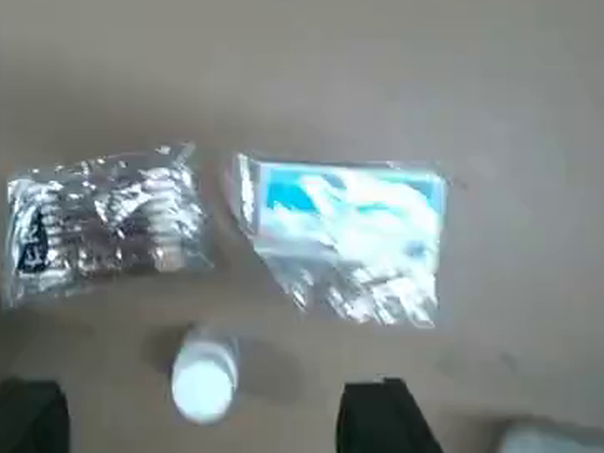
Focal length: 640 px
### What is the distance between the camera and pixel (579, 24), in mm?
About 362 millimeters.

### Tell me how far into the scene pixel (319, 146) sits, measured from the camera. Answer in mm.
About 359 millimeters.

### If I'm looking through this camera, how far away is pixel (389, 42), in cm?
About 36 centimeters.

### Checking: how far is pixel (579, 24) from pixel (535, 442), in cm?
About 23 centimeters.

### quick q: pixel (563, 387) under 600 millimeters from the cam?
Yes.

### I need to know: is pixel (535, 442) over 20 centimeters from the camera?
Yes.

